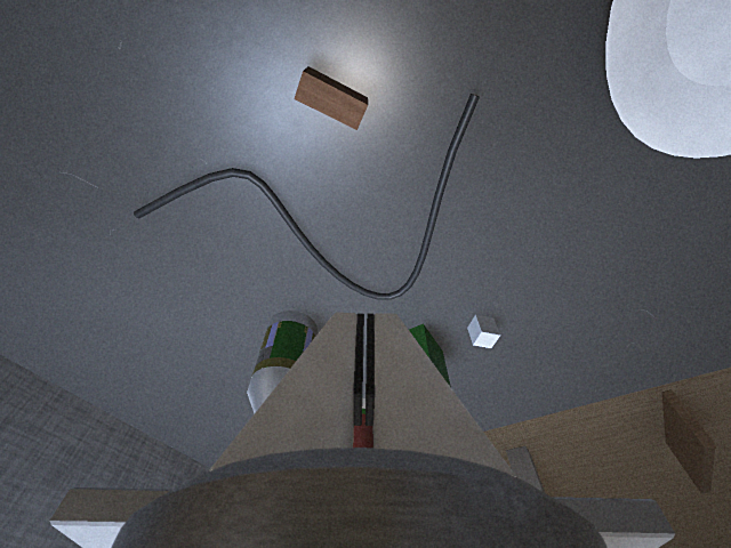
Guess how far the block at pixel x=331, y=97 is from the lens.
21.9 centimeters
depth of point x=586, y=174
27.5 centimeters
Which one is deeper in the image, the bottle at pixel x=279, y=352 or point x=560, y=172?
the bottle at pixel x=279, y=352
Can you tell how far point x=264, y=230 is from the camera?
30.7 centimeters
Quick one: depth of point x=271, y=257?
32.5 centimeters
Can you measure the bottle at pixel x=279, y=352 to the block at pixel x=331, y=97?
22.0 centimeters
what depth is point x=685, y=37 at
21.7 centimeters
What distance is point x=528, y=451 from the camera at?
174.3 centimeters
